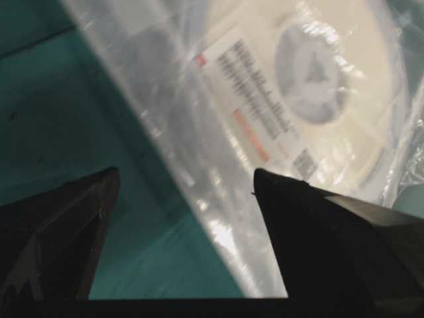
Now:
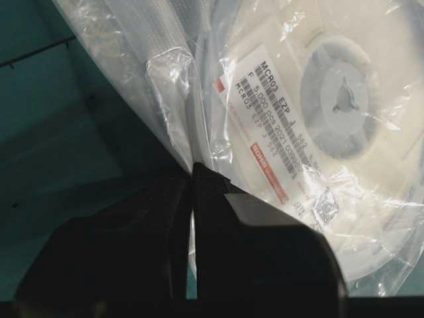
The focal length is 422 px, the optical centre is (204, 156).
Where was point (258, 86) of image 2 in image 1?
[236, 60]
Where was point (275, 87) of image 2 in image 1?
[252, 61]
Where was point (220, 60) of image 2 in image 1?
[202, 38]
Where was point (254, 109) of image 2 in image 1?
[234, 80]
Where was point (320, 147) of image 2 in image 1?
[296, 112]
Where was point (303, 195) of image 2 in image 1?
[283, 155]
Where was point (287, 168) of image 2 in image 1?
[267, 131]
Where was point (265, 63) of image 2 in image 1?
[241, 40]
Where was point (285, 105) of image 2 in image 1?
[262, 76]
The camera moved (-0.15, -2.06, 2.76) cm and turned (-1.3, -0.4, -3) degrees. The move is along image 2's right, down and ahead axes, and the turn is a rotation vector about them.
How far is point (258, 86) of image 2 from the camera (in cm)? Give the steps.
In image 1: (236, 60)
Lens distortion: small
Corrected for the turn = (236, 60) rotated by (1.3, 0.4, 3) degrees = (244, 52)
Disparity in y = 52 - 86 = -34 px
Pixels from centre = 52 - 156 = -104 px
Depth = (focal length · move down - pixels from centre · move ahead) / disparity = (422 · (-2.06) - (-104) · 2.76) / (-34) = (-869.32 - (-287.04)) / (-34) = -582.28 / (-34) = 17.1 cm
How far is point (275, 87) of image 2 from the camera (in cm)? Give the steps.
In image 1: (252, 61)
Lens distortion: small
Corrected for the turn = (252, 61) rotated by (1.3, 0.4, 3) degrees = (260, 54)
Disparity in y = 54 - 87 = -33 px
Pixels from centre = 54 - 156 = -102 px
Depth = (focal length · move down - pixels from centre · move ahead) / disparity = (422 · (-2.06) - (-102) · 2.76) / (-33) = (-869.32 - (-281.52)) / (-33) = -587.8 / (-33) = 17.8 cm
